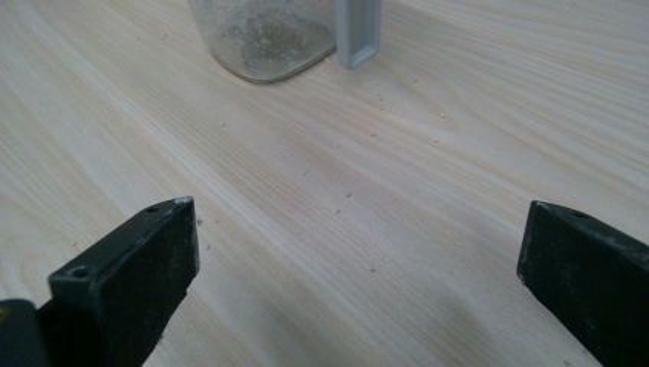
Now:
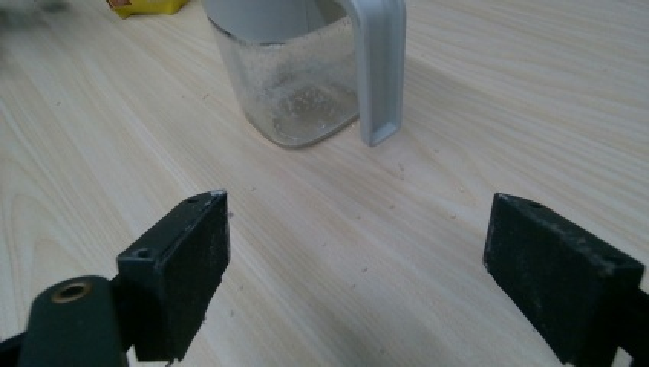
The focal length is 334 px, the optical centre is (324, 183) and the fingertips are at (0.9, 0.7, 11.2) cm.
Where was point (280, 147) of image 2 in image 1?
[250, 83]
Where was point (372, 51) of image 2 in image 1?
out of view
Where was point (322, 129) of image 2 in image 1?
[294, 62]
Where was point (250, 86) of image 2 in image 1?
[214, 24]
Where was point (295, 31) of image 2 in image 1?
out of view
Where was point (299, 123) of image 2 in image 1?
[269, 56]
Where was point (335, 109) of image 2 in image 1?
[308, 39]
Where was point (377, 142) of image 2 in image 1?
[355, 65]
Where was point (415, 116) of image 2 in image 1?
[390, 49]
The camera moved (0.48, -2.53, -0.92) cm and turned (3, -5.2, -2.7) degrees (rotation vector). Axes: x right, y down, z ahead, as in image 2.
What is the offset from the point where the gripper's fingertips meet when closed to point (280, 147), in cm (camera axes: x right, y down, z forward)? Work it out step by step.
Match in image 1: (250, 83)
Lens distortion: small
Without the rotation = (250, 83) rotated by (-3, 5.2, 2.7) degrees = (286, 101)
Disparity in y = 101 - 147 = -46 px
Pixels from centre = 101 - 183 = -82 px
Depth = (focal length * move down - pixels from centre * move ahead) / disparity = (334 * (-2.53) - (-82) * (-0.92)) / (-46) = (-845.02 - 75.44) / (-46) = -920.46 / (-46) = 20.0 cm
Right of the camera = (x - centre x) * depth / focal length = (280 - 324) * 20.0 / 334 = -2.6 cm
Down from the camera = (y - centre y) * depth / focal length = (147 - 183) * 20.0 / 334 = -2.2 cm
Offset = (right, down, depth) - fingertips = (-2.6, -2.2, 20.0) - (0.9, 0.7, 11.2) = (-3.5, -2.9, 8.8) cm
Between the fingers? no
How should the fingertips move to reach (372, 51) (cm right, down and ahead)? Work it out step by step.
Match in image 1: out of view, so can't triangulate
Estimated depth ~ 13.3 cm
Right of the camera = (x - centre x) * depth / focal length = (372 - 324) * 13.3 / 334 = 1.9 cm
Down from the camera = (y - centre y) * depth / focal length = (51 - 183) * 13.3 / 334 = -5.3 cm
Offset = (right, down, depth) - fingertips = (1.9, -5.3, 13.3) - (0.9, 0.7, 11.2) = (1.0, -6.0, 2.1) cm
Between the fingers? no
